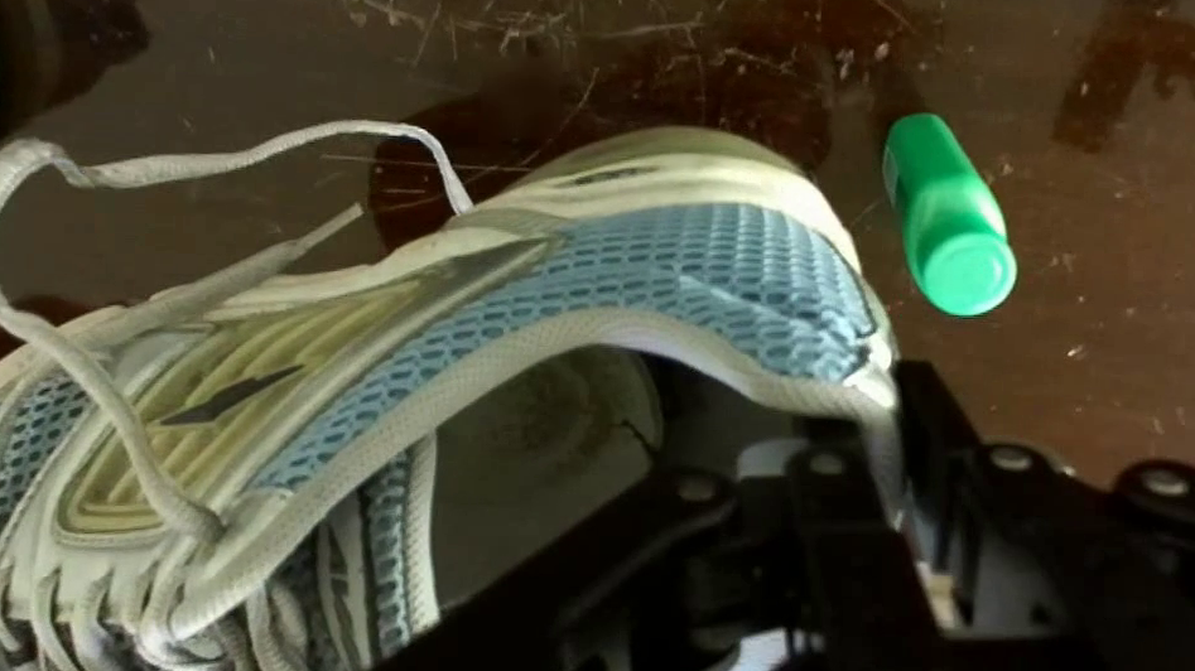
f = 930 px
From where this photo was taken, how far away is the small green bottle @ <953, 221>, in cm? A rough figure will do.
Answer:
approximately 24 cm
